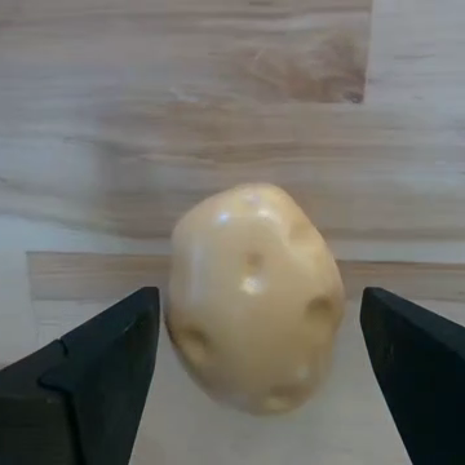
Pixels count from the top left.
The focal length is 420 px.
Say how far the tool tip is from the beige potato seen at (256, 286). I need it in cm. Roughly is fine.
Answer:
about 1 centimeter
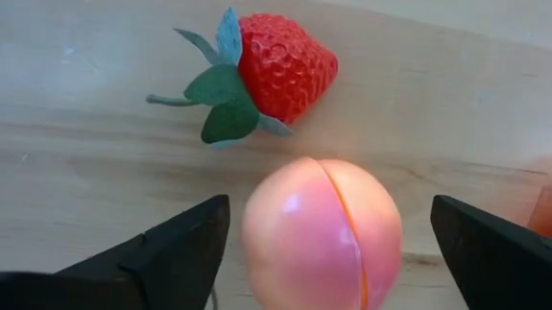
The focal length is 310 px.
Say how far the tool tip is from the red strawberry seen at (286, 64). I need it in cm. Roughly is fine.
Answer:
about 6 centimeters
